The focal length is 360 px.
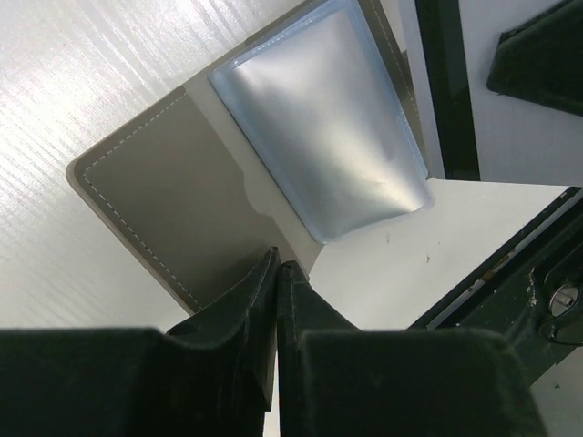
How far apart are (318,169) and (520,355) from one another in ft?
0.843

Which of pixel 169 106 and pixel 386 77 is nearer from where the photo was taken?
pixel 169 106

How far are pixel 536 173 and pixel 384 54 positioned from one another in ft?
0.283

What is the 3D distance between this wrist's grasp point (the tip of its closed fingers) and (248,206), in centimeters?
2.9

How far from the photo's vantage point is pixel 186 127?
5.31 inches

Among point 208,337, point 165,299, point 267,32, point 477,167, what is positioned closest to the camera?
point 208,337

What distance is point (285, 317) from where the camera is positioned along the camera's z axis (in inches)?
3.30

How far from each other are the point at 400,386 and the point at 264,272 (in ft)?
0.311

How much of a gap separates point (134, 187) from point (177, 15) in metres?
0.072

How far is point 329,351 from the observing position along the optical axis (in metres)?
0.033

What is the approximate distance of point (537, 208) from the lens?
24.3cm

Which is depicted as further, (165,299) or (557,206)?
(557,206)

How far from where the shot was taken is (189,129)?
0.136 m

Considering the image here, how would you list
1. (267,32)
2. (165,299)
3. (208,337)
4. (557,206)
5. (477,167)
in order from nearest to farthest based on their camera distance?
1. (208,337)
2. (477,167)
3. (267,32)
4. (165,299)
5. (557,206)

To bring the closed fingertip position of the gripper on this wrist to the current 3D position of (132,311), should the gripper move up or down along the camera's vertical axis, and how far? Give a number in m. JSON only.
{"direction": "down", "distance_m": 0.024}

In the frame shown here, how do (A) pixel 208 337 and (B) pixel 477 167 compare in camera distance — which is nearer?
(A) pixel 208 337

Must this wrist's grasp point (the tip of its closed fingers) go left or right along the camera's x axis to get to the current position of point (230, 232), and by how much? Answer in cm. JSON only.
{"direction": "left", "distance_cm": 1.9}

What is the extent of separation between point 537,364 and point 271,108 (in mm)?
319

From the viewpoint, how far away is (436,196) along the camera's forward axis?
0.210 meters

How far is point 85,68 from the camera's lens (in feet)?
0.436

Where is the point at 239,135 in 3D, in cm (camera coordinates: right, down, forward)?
(-2.4, -3.8, 15.3)

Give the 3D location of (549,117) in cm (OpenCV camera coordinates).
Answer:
(6.9, -2.8, 9.6)

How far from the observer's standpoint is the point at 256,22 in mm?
148

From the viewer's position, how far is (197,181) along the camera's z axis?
0.135 metres

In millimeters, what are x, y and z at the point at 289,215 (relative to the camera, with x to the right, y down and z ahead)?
(-2, -4, 171)

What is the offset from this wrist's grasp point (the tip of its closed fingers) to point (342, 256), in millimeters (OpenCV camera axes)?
(34, 0, 52)

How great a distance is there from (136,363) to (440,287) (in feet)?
0.765
